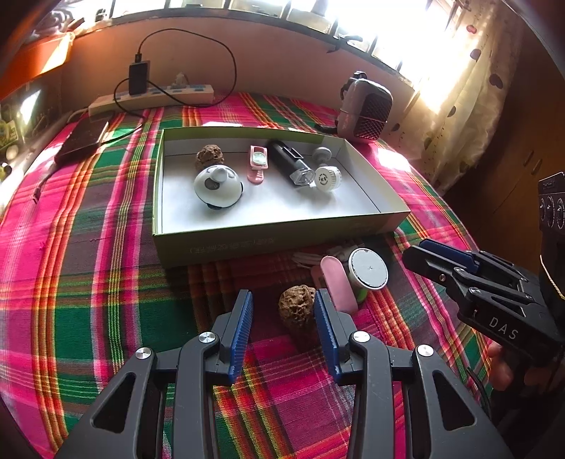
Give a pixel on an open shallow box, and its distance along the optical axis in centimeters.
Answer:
(274, 229), 14.0 centimeters

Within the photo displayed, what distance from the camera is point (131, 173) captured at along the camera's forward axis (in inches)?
6.94

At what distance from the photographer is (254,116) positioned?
339mm

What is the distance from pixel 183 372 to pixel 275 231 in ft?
0.337

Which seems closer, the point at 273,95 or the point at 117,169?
the point at 117,169

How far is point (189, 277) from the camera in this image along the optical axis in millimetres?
135

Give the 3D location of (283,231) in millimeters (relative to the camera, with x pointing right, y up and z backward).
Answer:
(1, 6, -146)

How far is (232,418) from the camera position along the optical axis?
8.8cm

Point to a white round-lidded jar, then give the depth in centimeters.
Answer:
[368, 270], 14.1 centimeters

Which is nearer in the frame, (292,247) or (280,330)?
(280,330)

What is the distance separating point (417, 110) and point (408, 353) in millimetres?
845

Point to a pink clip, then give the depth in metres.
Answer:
(338, 281), 0.138 metres

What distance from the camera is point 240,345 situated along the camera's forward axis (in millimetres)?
80

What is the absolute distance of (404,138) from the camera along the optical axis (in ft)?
2.168

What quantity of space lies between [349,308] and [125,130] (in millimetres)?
349

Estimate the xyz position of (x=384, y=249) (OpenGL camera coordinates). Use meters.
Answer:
(0.105, -0.010, -0.208)

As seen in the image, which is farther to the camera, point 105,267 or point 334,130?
point 334,130

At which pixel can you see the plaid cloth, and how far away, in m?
[106,281], 0.111 m

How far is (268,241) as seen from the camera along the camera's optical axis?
148 mm

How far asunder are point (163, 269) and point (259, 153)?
14.6 cm

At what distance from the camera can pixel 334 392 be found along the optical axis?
111mm
